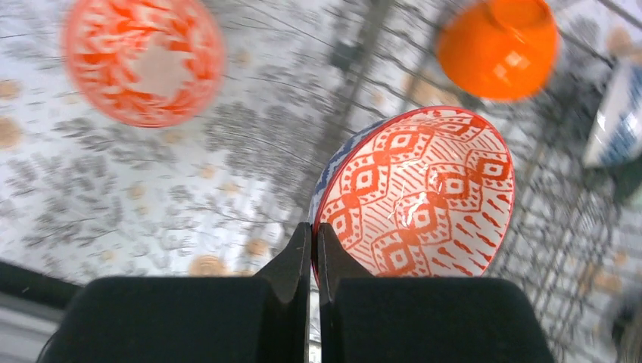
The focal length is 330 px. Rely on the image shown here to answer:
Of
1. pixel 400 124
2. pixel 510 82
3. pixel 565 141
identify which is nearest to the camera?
pixel 400 124

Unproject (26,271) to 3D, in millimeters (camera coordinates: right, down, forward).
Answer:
(-278, 81, 303)

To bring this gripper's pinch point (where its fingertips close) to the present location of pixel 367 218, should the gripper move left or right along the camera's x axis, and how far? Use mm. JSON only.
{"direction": "right", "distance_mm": 27}

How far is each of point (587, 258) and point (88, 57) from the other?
612 millimetres

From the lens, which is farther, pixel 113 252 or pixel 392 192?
pixel 113 252

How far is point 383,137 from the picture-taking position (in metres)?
0.175

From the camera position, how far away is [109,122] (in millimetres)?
300

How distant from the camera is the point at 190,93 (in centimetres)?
28.8

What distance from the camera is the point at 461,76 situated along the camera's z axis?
0.320 meters

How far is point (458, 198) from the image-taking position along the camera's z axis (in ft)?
0.612

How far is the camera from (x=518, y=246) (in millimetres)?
413

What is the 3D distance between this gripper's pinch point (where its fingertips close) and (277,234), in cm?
20.4

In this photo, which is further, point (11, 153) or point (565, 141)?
point (565, 141)

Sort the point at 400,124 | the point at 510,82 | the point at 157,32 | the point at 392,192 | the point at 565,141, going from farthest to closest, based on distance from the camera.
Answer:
the point at 565,141, the point at 510,82, the point at 157,32, the point at 392,192, the point at 400,124

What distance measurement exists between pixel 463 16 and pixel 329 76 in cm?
14.2

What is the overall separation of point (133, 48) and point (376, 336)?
0.331 m

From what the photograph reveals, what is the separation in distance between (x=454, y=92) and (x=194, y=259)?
33.8cm

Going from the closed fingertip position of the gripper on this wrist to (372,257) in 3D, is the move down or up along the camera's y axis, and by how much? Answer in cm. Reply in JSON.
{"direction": "down", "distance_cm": 2.1}

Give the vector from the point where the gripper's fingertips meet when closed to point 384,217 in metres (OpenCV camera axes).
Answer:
(0.038, 0.000, 0.038)

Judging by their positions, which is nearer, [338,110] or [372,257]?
[372,257]

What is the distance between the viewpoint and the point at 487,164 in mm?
176

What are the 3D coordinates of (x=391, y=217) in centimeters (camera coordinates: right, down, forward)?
(4.0, 1.9, 18.8)

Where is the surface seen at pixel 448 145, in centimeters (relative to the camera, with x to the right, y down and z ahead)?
(6.9, -2.2, 17.9)

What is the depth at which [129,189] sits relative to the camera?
0.310 metres

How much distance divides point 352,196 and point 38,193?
0.984 feet

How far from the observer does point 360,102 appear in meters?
0.350

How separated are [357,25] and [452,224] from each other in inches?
9.77
